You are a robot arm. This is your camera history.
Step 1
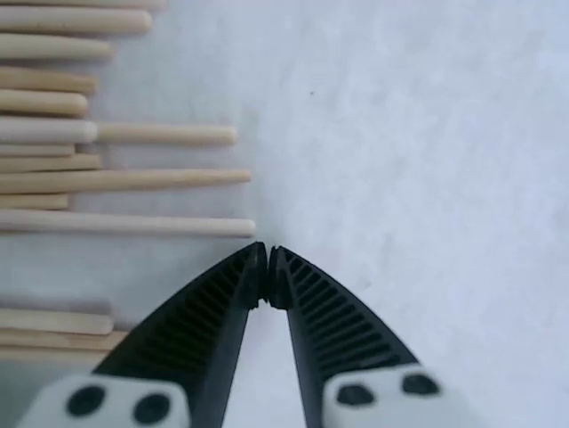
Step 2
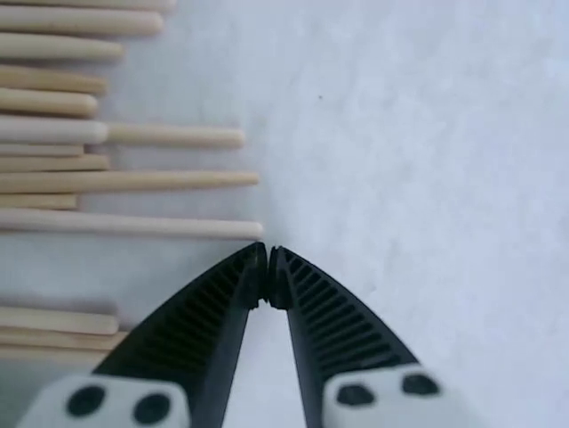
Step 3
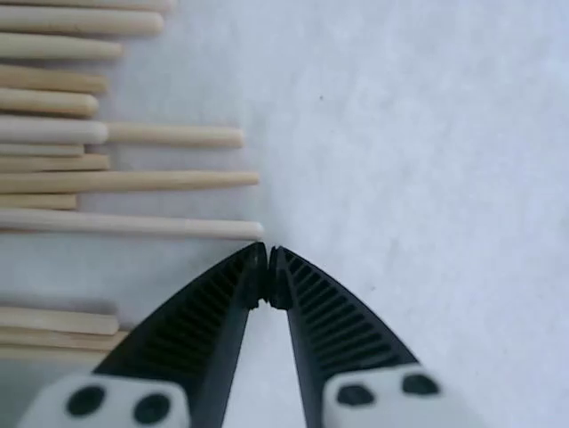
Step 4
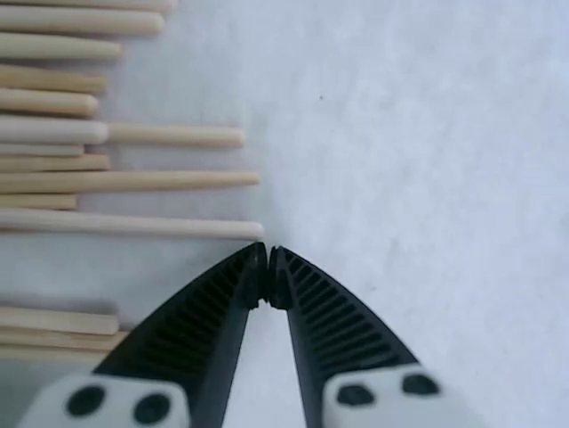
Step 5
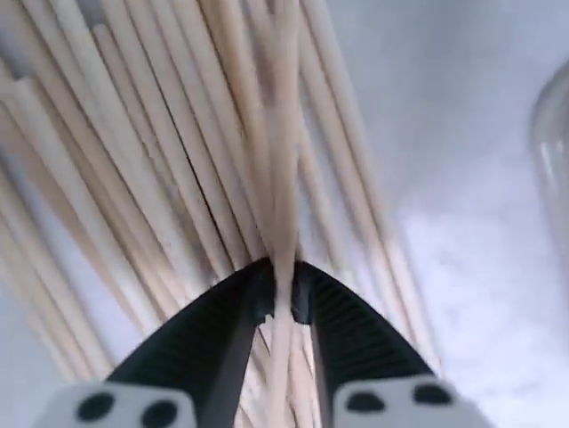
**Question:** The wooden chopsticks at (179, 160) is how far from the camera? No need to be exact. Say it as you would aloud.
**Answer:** thirteen centimetres

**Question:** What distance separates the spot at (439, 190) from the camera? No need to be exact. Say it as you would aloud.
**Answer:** fourteen centimetres

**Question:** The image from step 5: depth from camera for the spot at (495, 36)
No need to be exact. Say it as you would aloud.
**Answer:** twelve centimetres

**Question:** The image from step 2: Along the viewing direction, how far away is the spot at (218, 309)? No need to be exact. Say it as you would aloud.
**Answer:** ten centimetres

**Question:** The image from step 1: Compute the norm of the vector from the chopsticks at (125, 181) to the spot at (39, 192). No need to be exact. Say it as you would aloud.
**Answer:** two centimetres

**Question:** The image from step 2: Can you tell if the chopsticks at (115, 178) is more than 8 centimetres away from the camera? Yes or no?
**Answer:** yes

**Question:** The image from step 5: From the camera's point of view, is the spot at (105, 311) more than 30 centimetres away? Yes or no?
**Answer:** no

